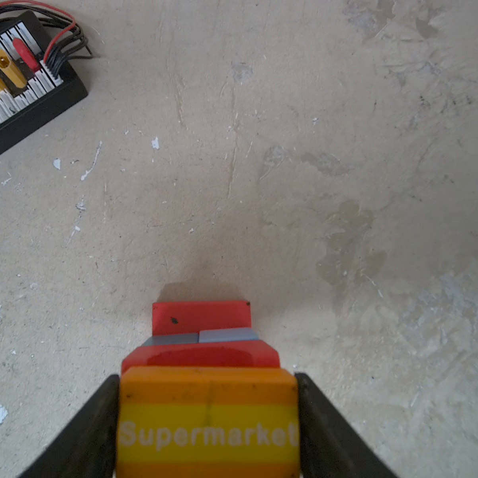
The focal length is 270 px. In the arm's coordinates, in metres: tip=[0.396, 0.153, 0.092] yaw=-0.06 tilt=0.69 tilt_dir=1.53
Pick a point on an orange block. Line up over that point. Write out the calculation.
Orange block: at (207, 430)
Where the gripper would land: (202, 390)
Gap right in the image ≈ 0.001 m
Gap up in the image ≈ -0.007 m
Image right, in the arm's axes = (cos(yaw), sin(yaw)) = (cos(-0.06), sin(-0.06)) = (0.998, -0.060)
Image up, in the arm's axes = (-sin(yaw), cos(yaw)) = (0.060, 0.998)
Move = gap right * image right + gap up * image up = 0.001 * (0.998, -0.060) + (-0.007) * (0.060, 0.998) = (0.001, -0.007) m
Target = tip + move = (0.396, 0.153) + (0.001, -0.007) = (0.397, 0.146) m
Distance to move = sqrt(0.001^2 + (-0.007)^2) = 0.007 m
Lined up to begin with (within 0.02 m)? 0.007 < 0.02, so yes
